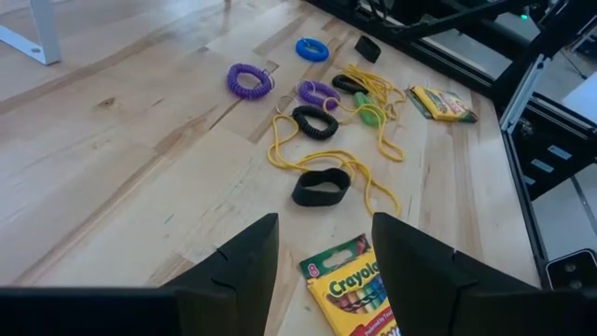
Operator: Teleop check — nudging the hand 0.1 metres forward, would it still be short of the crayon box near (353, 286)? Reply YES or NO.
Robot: NO.
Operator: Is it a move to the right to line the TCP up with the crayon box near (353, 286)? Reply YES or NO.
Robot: YES.
